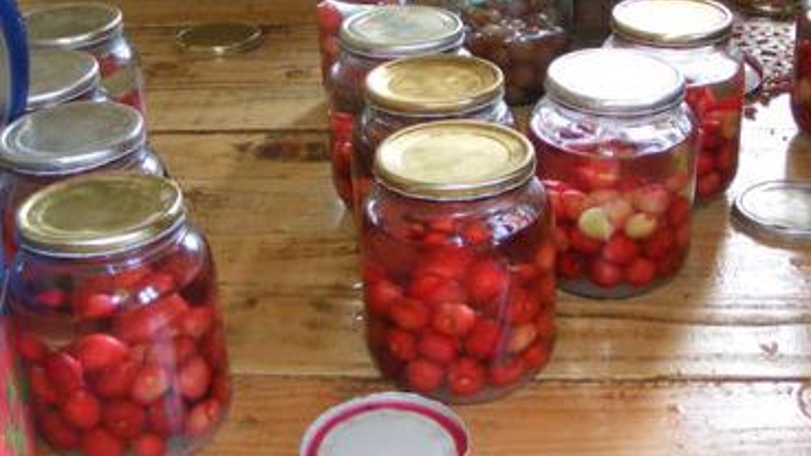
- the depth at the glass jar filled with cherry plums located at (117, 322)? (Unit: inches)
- ~37.8 inches
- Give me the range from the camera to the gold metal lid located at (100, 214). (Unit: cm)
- ~97.4 centimetres
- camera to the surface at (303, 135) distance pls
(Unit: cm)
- ~136.3 centimetres
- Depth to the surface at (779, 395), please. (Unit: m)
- ~1.058 metres
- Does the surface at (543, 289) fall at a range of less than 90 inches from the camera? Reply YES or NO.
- YES
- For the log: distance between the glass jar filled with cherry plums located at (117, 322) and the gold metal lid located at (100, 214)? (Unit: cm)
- ~5.8 centimetres
